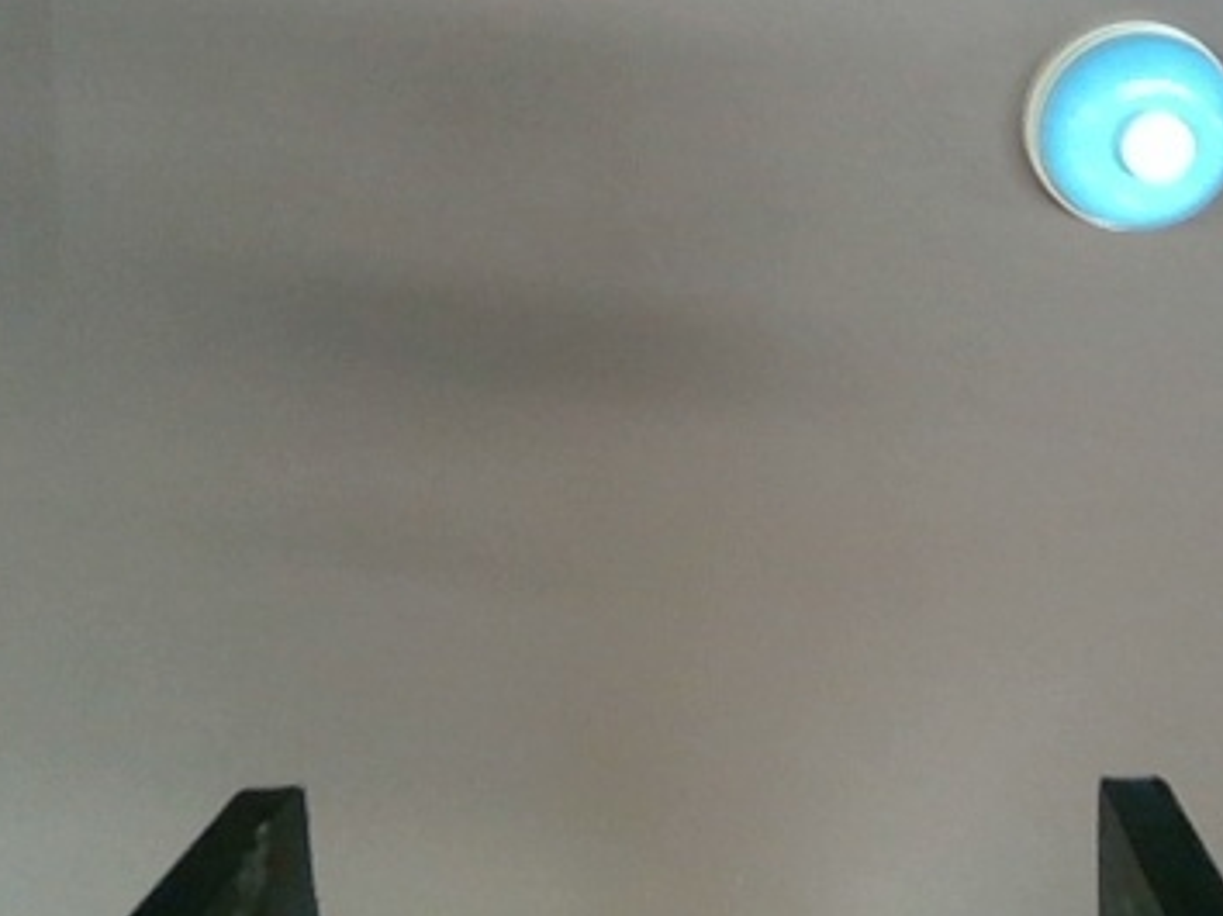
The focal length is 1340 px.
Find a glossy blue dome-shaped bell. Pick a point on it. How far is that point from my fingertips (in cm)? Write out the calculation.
Where the fingertips would meet: at (703, 807), depth ≈ 16.4 cm
Glossy blue dome-shaped bell: at (1134, 122), depth ≈ 38.4 cm
Ahead = object depth - fingertip depth = 38.4 - 16.4 = 22.0 cm
Right of the fingertips ≈ 10.9 cm
Down from the fingertips ≈ -11.6 cm
Straight-line distance = √(ahead² + right² + down²) = √(22.0² + 10.9² + (-11.6)²) = 27.2 cm
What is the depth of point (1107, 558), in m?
0.467
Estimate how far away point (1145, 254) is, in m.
0.433
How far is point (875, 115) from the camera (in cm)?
42.1
